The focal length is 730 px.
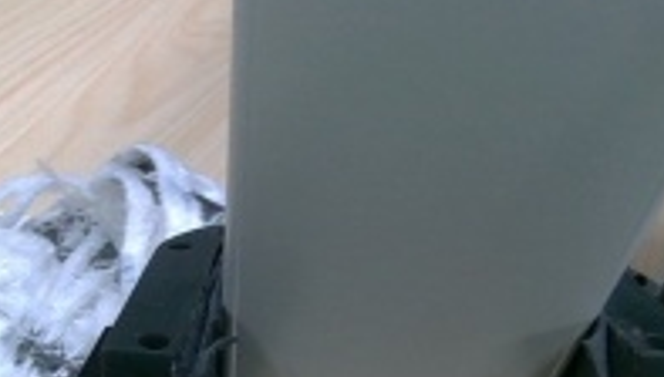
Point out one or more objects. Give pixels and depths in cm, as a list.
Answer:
- lamp post [473,186]: 7.0 cm

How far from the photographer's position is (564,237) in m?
0.072

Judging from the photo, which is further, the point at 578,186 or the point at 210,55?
the point at 210,55

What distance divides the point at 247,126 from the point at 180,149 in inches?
8.58

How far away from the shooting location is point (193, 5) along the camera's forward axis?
1.224ft

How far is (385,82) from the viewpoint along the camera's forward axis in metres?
0.064

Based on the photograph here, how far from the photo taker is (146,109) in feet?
0.980

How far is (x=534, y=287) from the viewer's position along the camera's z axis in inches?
3.02

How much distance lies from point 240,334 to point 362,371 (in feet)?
0.050

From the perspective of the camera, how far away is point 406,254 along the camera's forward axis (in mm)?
75

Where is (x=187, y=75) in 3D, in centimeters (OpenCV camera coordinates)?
(-6.3, -4.8, 32.1)

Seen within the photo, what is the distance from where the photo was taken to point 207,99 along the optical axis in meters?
0.309

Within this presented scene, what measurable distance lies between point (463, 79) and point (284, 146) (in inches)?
0.69

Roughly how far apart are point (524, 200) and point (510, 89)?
0.040ft

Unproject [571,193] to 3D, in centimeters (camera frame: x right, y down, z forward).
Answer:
(2.2, 0.1, 6.9)

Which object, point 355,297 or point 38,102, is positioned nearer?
point 355,297

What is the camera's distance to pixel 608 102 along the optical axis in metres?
0.064

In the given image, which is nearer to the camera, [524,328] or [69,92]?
[524,328]
